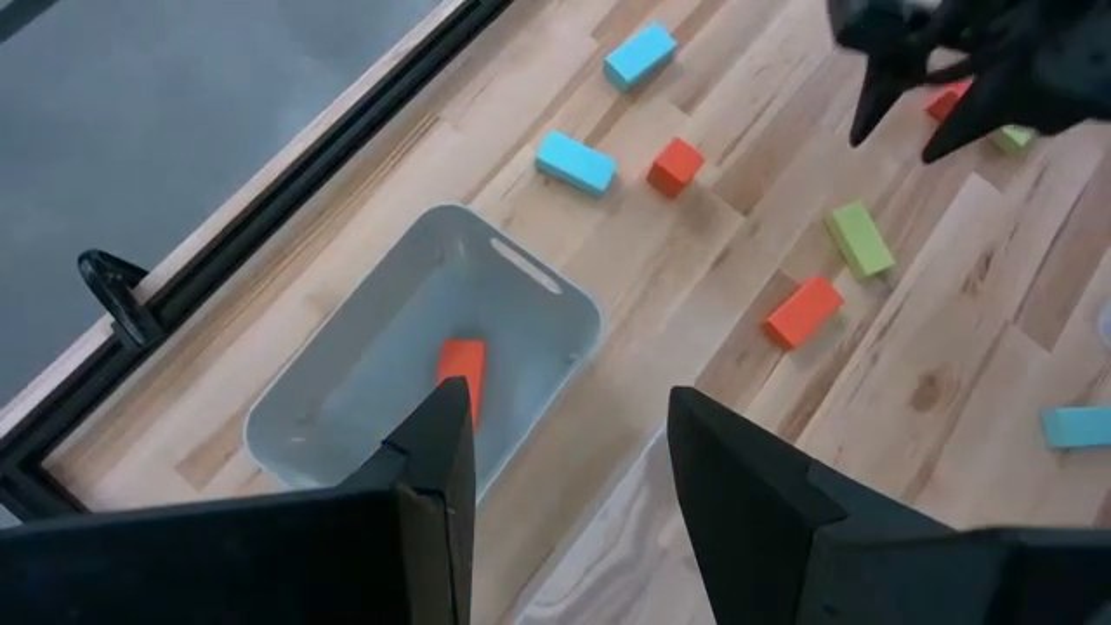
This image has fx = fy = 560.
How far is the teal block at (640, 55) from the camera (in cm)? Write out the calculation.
Physical span ≈ 6.5 cm
Endpoints: (609, 79), (669, 34)
Span in the image = √((669 - 609)² + (79 - 34)²) = 75 px
Distance from the camera = focal length · physical span / span in the image = 560 · 6.5 / 75 = 48.5 cm
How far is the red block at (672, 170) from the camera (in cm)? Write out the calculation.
Physical span ≈ 4.1 cm
Endpoints: (658, 188), (692, 146)
Span in the image = √((692 - 658)² + (188 - 146)²) = 54 px
Distance from the camera = focal length · physical span / span in the image = 560 · 4.1 / 54 = 42.5 cm
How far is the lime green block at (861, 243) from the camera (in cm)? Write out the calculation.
Physical span ≈ 5.9 cm
Endpoints: (841, 208), (877, 272)
Span in the image = √((877 - 841)² + (272 - 208)²) = 73 px
Distance from the camera = focal length · physical span / span in the image = 560 · 5.9 / 73 = 45.3 cm
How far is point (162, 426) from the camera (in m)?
0.39
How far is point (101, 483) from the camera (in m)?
0.37
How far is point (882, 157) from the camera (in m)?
0.49
